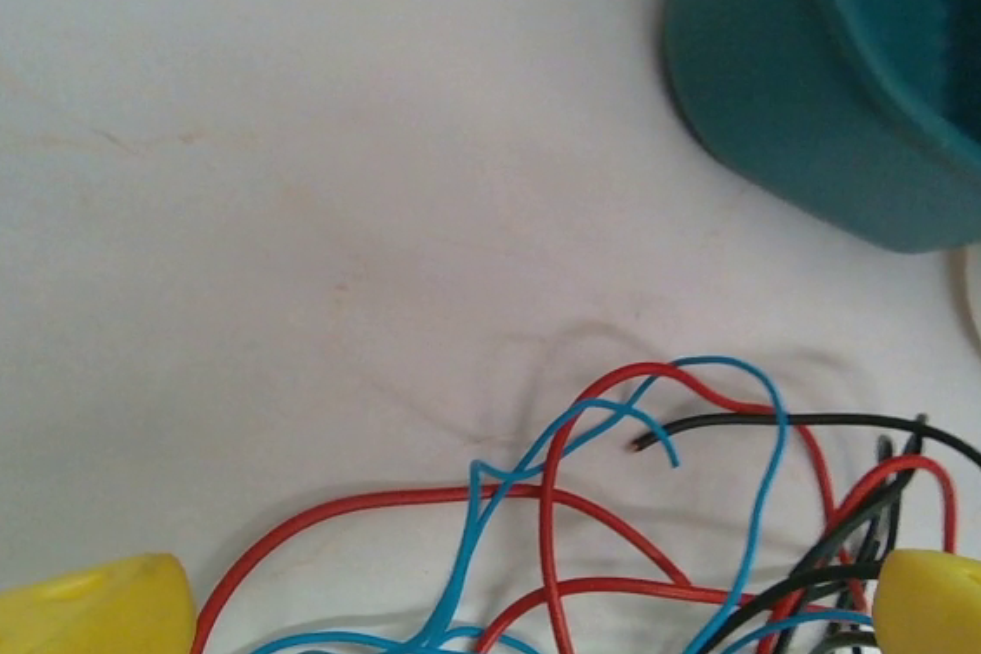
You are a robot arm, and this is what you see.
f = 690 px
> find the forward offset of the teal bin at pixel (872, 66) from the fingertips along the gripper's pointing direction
90 millimetres
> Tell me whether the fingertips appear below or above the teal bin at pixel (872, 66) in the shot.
Below
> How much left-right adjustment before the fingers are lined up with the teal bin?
Right 75 millimetres
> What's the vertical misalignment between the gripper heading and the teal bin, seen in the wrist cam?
Up 60 millimetres
